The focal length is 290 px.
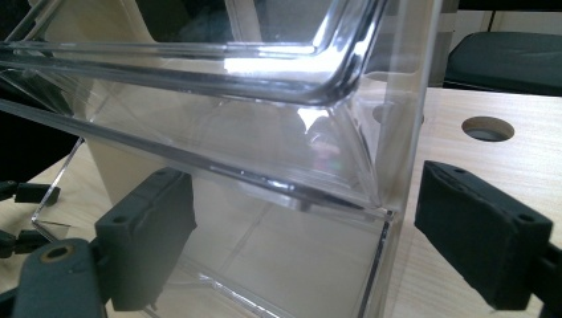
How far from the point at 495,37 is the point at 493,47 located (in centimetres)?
9.3

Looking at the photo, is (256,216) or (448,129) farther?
(448,129)

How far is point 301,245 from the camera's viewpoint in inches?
10.16

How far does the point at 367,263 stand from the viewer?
23.6 centimetres

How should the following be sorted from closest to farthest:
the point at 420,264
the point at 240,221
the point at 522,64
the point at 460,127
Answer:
1. the point at 420,264
2. the point at 240,221
3. the point at 460,127
4. the point at 522,64

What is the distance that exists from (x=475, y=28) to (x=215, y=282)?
4.598ft

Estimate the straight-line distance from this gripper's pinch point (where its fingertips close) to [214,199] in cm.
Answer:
23.1

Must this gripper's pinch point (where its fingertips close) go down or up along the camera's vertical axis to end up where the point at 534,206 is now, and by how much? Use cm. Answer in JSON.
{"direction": "down", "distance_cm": 3.4}

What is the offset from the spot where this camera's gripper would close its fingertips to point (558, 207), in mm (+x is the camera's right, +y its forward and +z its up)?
(224, 128, -34)

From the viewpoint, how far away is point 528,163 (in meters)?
0.280

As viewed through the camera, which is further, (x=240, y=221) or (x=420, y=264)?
(x=240, y=221)

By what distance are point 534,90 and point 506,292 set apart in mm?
1038

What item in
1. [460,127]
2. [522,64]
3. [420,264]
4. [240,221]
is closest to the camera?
[420,264]

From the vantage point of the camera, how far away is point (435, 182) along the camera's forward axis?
9.2 centimetres

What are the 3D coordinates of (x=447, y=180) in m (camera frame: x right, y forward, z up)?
(0.052, 0.089, -0.007)

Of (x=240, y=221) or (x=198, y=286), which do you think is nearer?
(x=198, y=286)

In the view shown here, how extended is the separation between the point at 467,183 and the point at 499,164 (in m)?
0.257

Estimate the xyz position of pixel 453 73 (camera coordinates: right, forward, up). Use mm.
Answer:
(573, 945, 281)

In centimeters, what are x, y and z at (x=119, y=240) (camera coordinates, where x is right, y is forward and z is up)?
(-3.8, 6.7, -1.9)

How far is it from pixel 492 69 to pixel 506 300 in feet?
3.561

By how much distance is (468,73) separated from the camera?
0.919 m

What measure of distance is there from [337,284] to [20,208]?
1.352ft

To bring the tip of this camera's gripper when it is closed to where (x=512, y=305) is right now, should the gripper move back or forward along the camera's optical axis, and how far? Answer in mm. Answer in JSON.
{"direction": "back", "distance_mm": 38}

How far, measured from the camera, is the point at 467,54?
3.308 ft

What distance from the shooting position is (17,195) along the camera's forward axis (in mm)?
339

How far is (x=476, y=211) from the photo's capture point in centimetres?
7.8

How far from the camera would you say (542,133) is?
0.307m
